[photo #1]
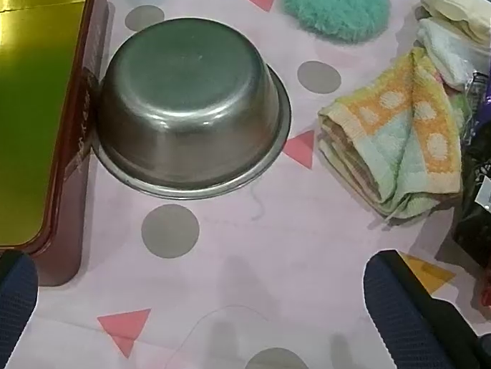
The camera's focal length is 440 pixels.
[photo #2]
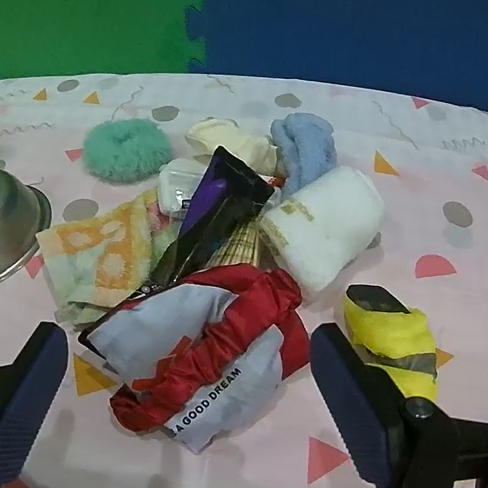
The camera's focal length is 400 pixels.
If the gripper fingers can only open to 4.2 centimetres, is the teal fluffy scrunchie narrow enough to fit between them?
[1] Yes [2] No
2
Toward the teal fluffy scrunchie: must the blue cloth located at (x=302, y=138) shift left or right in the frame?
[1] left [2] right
1
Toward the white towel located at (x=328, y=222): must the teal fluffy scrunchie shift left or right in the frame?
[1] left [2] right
2
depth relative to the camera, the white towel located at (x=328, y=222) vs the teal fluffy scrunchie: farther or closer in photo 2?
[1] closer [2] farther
1
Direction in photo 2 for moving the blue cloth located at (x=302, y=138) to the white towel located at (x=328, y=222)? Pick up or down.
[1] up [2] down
2
